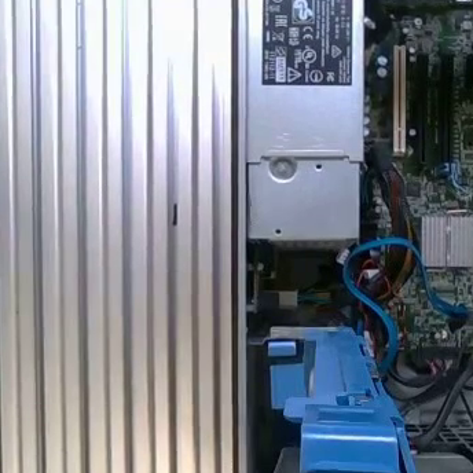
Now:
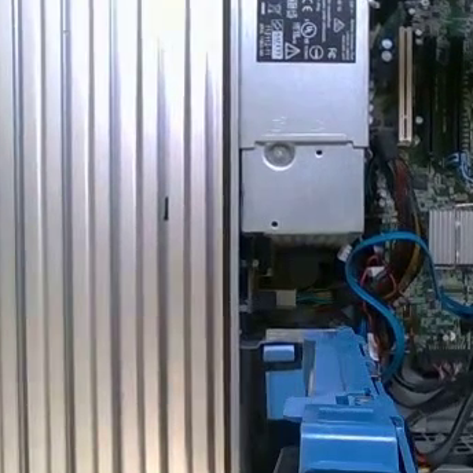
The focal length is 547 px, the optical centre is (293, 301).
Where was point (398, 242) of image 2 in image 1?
[392, 247]
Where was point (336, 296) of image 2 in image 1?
[334, 296]
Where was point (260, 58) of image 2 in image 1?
[265, 81]
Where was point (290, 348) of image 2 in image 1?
[292, 344]
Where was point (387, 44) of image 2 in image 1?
[382, 61]
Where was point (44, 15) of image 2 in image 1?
[61, 33]
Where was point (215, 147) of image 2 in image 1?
[221, 159]
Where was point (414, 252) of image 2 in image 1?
[407, 256]
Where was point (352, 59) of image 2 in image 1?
[349, 82]
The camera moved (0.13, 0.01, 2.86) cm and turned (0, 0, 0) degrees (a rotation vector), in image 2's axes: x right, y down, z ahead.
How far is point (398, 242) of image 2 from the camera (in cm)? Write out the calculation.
In image 1: (392, 247)
Lens distortion: small
Corrected for the turn = (392, 247) rotated by (0, 0, 0) degrees = (392, 247)
Shift in x = 392 - 398 = -6 px, too small to triangulate
Depth by eye ≈ 36.4 cm
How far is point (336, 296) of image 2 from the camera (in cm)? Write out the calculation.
In image 1: (334, 296)
Lens distortion: small
Corrected for the turn = (334, 296) rotated by (0, 0, 0) degrees = (334, 296)
Shift in x = 334 - 336 = -2 px, too small to triangulate
Depth by eye ≈ 36.6 cm
